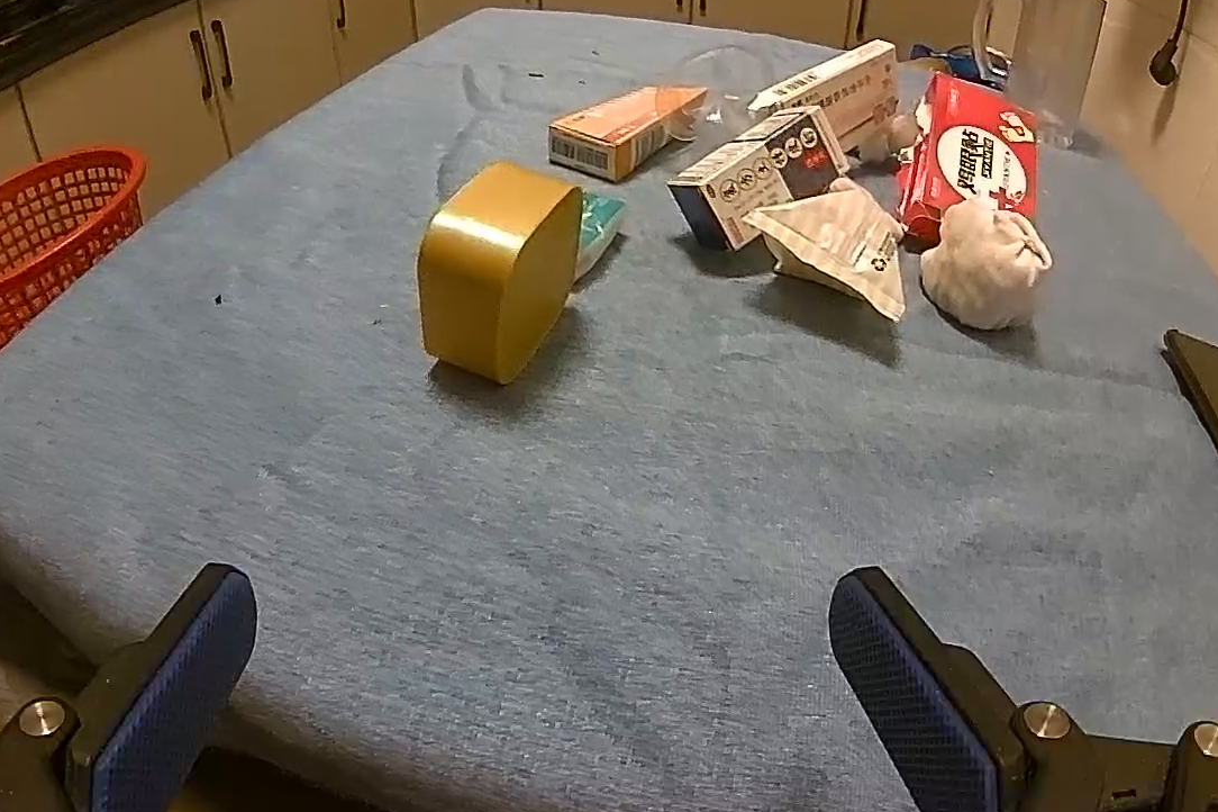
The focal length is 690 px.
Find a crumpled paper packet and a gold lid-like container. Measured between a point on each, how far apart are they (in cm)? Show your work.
Crumpled paper packet: at (838, 252), depth ≈ 26.3 cm
Gold lid-like container: at (498, 269), depth ≈ 20.7 cm
Difference in the image plane ≈ 13.6 cm
Depth difference = 26.3 − 20.7 = 5.6 cm
Straight-line distance = √(difference in the image plane² + depth difference²) = √(13.6² + 5.6²) = 14.7 cm
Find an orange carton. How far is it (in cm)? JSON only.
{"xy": [625, 134], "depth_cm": 36.2}
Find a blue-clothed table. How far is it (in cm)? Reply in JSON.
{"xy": [557, 550], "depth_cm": 19.2}
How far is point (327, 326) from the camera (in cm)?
27.2
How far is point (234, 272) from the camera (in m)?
0.306
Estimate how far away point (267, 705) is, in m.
0.155
